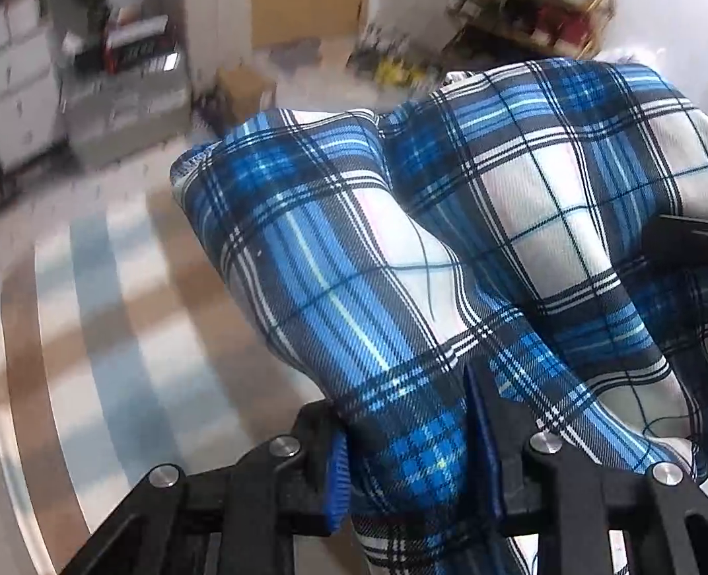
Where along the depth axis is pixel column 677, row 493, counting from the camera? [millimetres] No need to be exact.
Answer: 53 mm.
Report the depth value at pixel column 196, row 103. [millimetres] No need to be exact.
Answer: 1437 mm.
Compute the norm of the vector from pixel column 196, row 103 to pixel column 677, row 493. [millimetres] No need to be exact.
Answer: 1736 mm.
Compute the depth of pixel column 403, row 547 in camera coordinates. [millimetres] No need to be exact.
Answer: 100 mm.
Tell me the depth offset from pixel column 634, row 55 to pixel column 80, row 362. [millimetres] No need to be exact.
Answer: -597 mm.
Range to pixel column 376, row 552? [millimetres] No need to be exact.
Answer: 105 mm.
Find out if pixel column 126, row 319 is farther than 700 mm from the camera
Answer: No.
